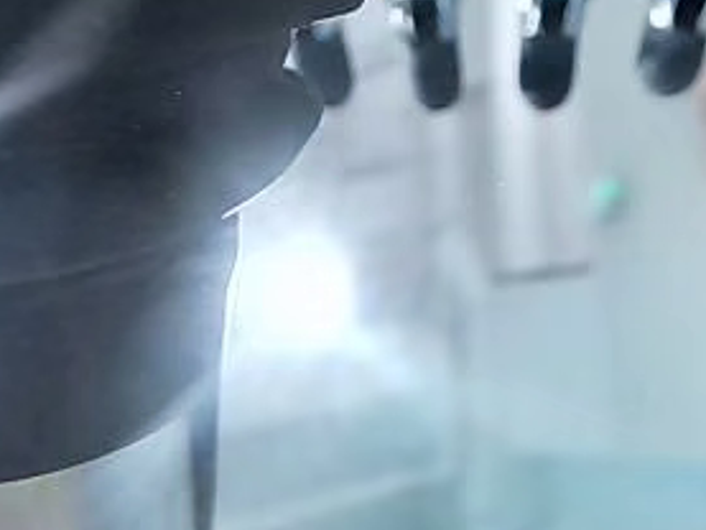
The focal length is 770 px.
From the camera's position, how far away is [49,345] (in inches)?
2.77

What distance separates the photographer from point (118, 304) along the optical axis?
7.0 centimetres

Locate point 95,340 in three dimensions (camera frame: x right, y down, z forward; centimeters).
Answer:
(-2.2, 0.6, 7.1)

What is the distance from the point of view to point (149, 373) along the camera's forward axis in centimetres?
7.5

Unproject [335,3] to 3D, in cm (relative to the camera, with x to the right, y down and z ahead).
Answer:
(-0.2, -2.2, 6.5)

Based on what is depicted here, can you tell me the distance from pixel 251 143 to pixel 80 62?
0.02 meters

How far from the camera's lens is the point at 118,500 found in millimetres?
80

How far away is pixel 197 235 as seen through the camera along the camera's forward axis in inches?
2.75

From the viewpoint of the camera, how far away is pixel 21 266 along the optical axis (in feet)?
0.21

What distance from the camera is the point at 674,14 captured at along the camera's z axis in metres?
0.14

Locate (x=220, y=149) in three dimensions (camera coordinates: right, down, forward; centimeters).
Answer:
(-1.1, -1.0, 6.6)

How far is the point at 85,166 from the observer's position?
0.201 feet

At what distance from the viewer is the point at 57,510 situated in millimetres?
77
